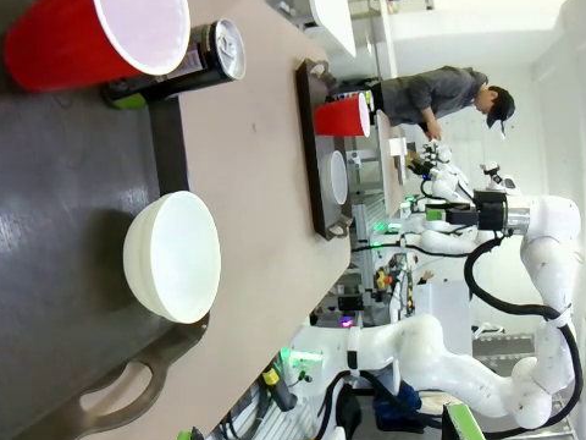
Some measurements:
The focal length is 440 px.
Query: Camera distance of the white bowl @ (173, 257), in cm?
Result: 37 centimetres.
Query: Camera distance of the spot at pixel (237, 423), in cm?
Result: 82 centimetres.
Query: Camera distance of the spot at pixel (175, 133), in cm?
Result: 42 centimetres.
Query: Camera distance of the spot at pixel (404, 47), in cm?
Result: 403 centimetres.
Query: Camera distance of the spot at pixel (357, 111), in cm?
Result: 90 centimetres.
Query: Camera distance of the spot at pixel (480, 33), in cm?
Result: 371 centimetres.
